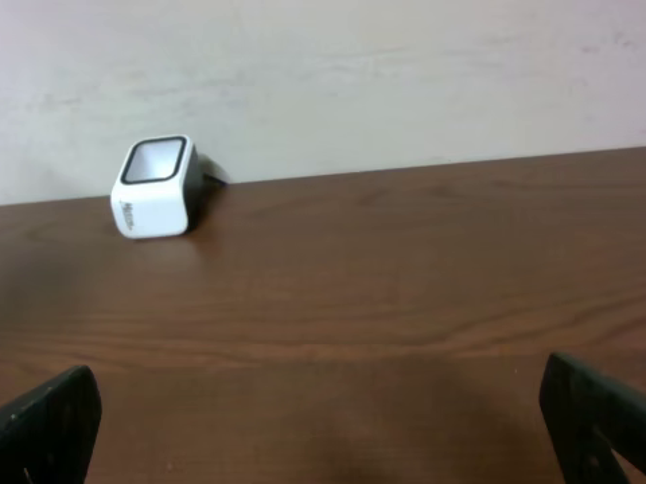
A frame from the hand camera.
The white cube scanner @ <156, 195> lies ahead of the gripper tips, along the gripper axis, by 38 centimetres.
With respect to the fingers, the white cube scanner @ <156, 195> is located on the left.
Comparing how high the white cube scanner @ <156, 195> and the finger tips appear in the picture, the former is higher.
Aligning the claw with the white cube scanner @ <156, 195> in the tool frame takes 17 centimetres to the left and 8 centimetres down.
